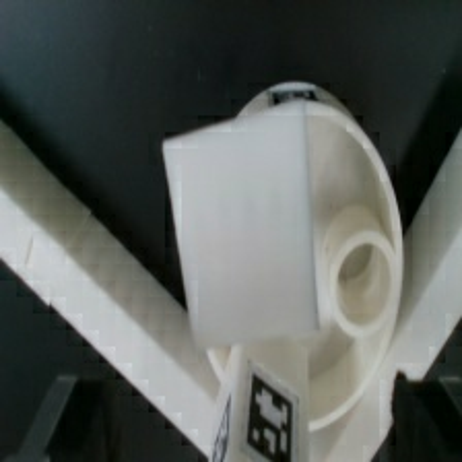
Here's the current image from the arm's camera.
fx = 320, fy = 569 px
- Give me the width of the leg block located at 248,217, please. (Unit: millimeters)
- 34 mm
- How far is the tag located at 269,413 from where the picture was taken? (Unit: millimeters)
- 138 mm
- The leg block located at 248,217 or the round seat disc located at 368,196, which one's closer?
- the leg block
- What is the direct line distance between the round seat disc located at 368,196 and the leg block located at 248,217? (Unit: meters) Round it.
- 0.10 m
